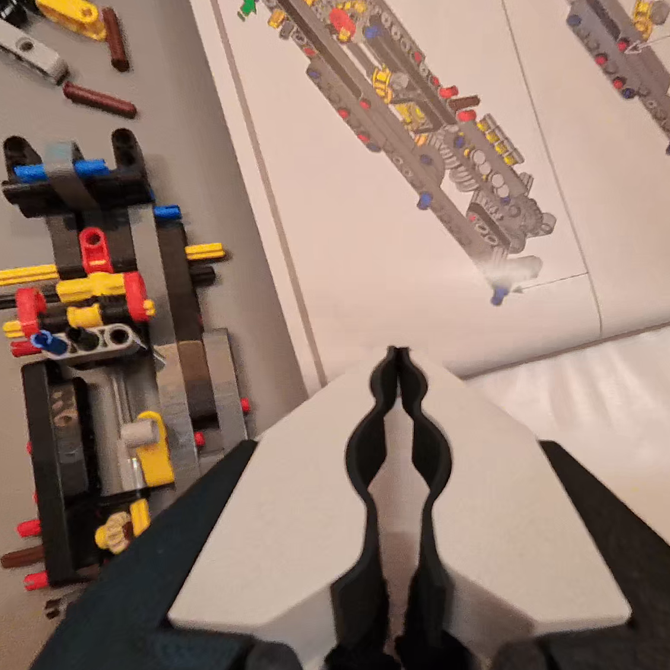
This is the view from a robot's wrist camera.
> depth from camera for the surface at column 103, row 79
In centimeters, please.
~20.6 cm
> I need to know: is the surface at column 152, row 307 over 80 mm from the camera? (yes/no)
yes
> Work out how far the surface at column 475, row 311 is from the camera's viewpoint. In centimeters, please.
~15.7 cm
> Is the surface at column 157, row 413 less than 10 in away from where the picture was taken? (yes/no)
yes
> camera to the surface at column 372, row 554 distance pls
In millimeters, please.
~69 mm
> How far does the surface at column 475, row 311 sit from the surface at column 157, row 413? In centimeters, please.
~10.7 cm
